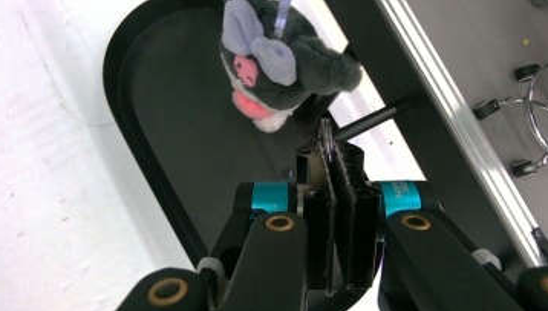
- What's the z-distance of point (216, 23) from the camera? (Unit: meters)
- Roughly 0.312 meters.
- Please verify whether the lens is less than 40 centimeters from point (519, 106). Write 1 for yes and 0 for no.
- 0
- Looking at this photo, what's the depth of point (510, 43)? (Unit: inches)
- Approximately 43.6 inches.
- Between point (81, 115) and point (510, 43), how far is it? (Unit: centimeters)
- Looks like 133.0 centimeters.
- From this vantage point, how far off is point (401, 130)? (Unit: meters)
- The camera is 0.130 meters from point (401, 130).
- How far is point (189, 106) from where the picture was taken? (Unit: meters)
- Looks like 0.297 meters.
